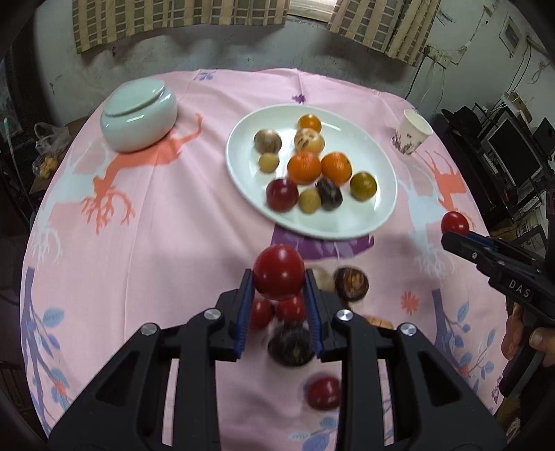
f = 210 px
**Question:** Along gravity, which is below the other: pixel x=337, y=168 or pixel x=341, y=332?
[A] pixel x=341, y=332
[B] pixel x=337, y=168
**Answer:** B

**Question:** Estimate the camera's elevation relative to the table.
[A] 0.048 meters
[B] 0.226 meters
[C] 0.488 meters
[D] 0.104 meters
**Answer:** B

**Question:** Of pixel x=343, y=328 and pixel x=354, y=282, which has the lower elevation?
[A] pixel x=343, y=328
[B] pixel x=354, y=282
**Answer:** B

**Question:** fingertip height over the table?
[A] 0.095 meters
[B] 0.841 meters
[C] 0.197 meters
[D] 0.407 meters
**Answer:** A

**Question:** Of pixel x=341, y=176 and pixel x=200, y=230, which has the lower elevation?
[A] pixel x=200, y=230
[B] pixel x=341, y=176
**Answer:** A

